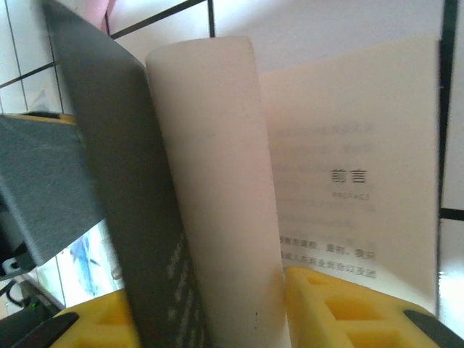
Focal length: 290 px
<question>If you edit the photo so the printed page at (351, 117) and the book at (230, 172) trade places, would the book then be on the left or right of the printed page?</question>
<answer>right</answer>
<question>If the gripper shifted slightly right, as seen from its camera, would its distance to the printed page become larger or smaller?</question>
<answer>smaller</answer>
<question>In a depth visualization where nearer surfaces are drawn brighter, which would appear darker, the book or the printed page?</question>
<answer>the printed page</answer>
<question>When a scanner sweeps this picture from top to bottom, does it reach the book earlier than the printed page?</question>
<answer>no</answer>
